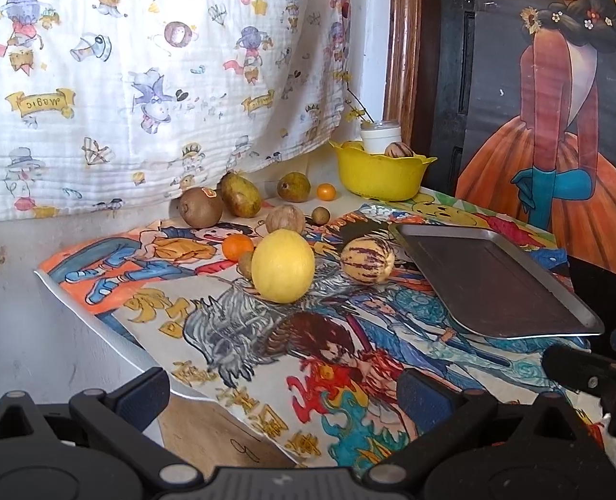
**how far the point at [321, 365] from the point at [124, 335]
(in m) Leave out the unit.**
0.143

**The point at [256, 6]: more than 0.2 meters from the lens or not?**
Yes.

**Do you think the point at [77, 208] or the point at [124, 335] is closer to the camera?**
point at [124, 335]

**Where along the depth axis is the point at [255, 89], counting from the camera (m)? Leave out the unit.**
0.469

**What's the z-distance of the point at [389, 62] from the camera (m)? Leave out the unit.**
0.766

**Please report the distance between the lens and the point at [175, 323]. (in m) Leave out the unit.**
0.235

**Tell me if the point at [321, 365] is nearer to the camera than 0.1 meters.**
No.

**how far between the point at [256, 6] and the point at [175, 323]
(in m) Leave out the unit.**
0.436

